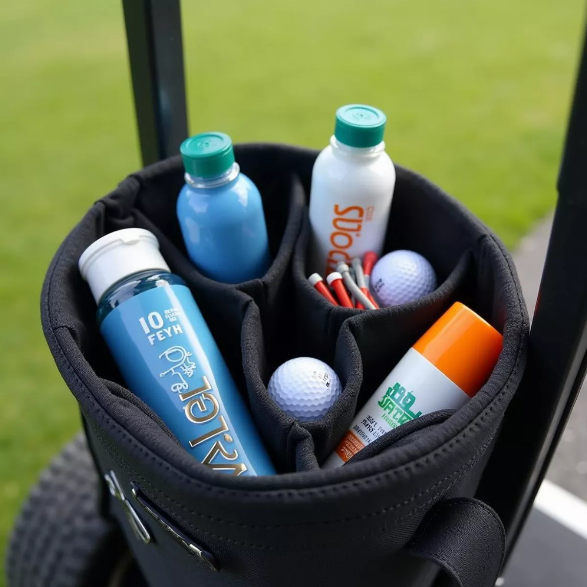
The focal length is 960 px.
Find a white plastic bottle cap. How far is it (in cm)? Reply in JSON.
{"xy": [120, 258], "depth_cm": 56.9}
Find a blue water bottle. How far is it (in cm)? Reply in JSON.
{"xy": [170, 351], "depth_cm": 54.4}
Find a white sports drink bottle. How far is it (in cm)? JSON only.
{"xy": [351, 190], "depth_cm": 59.0}
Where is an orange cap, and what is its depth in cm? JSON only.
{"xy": [462, 347], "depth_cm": 53.8}
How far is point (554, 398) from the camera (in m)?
0.517
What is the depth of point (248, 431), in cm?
54.4
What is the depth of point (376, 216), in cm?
61.1
